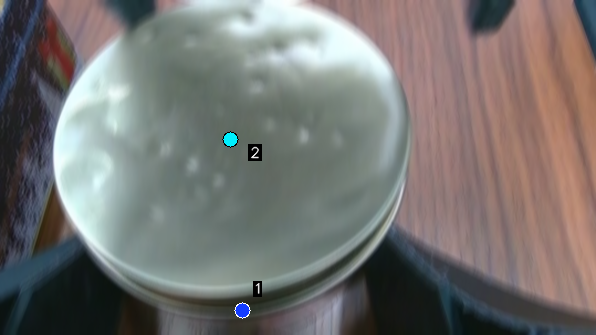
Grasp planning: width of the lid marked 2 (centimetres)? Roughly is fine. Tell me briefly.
8 centimeters or so.
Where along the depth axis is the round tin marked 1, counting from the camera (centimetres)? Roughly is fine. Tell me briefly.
Somewhere near 9 centimeters.
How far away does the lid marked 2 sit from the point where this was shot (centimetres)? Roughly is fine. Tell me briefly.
Depth: 10 centimeters.
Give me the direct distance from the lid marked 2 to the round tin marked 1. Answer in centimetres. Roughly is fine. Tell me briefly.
It's about 4 centimeters.
